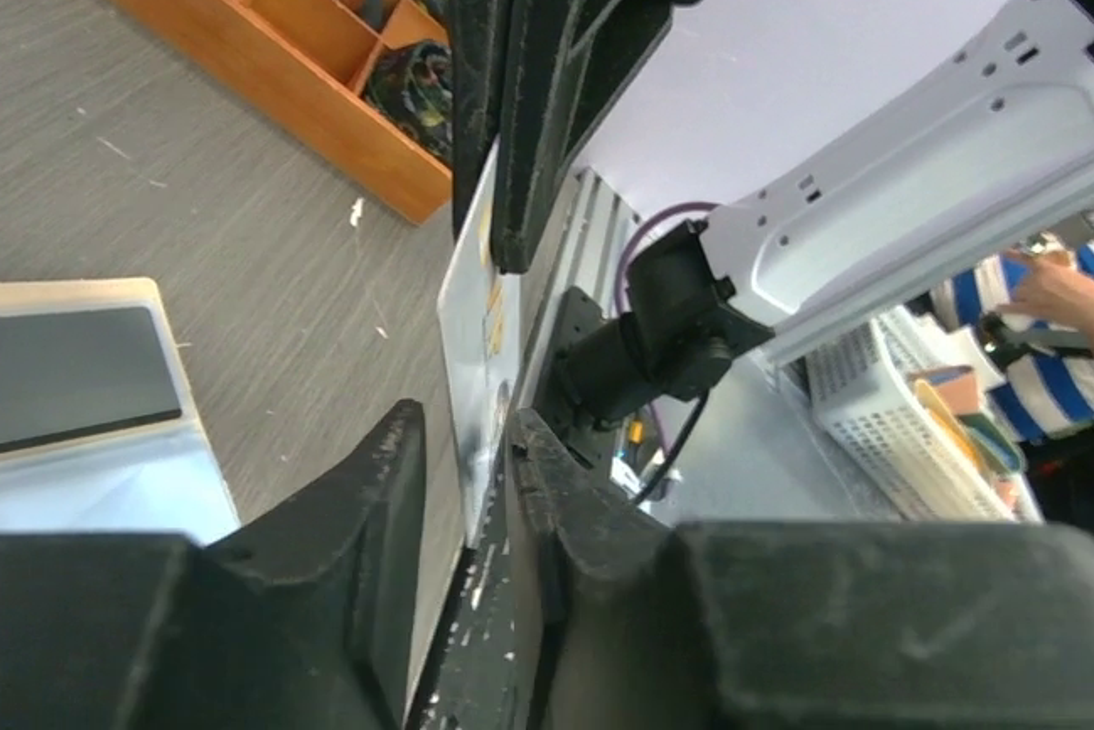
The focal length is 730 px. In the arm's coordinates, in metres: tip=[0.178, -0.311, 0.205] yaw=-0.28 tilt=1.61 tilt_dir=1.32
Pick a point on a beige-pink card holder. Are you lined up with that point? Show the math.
Beige-pink card holder: pixel (48, 400)
Going straight down, the gripper lands at: (461, 417)
Gap right in the image ≈ -0.065 m
Gap up in the image ≈ 0.080 m
Image right, in the arm's axes = (cos(yaw), sin(yaw)) = (cos(-0.28), sin(-0.28)) = (0.961, -0.276)
Image up, in the arm's axes = (-sin(yaw), cos(yaw)) = (0.276, 0.961)
Move = gap right * image right + gap up * image up = -0.065 * (0.961, -0.276) + 0.080 * (0.276, 0.961) = (-0.040, 0.095) m
Target = tip + move = (0.178, -0.311) + (-0.040, 0.095) = (0.138, -0.216) m
Length of the move = sqrt((-0.040)^2 + 0.095^2) = 0.103 m
Lined up (within 0.02 m)? 0.103 >= 0.02, so no
